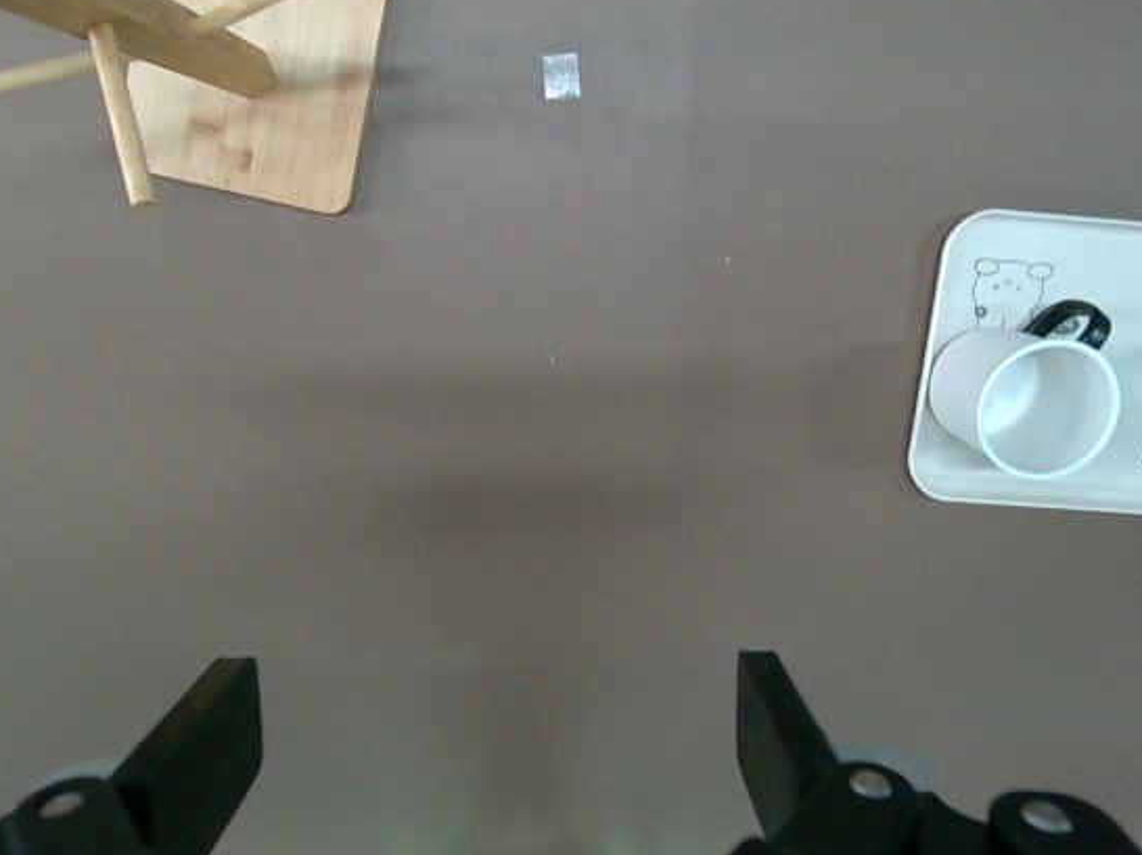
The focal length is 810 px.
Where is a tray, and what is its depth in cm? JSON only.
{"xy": [1011, 262], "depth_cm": 58.9}
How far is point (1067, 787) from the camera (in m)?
0.676
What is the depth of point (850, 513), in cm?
62.5
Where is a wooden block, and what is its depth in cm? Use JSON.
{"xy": [285, 147], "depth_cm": 56.0}
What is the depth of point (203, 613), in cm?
63.2
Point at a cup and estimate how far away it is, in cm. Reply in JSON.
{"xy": [1030, 398], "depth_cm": 61.1}
